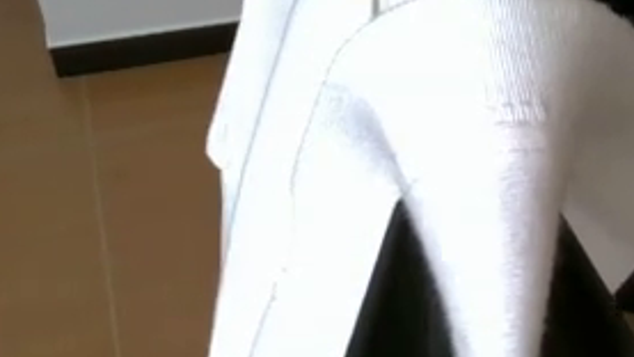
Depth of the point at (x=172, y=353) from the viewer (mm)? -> Roughly 1329 millimeters
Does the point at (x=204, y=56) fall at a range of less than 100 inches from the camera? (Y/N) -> Y
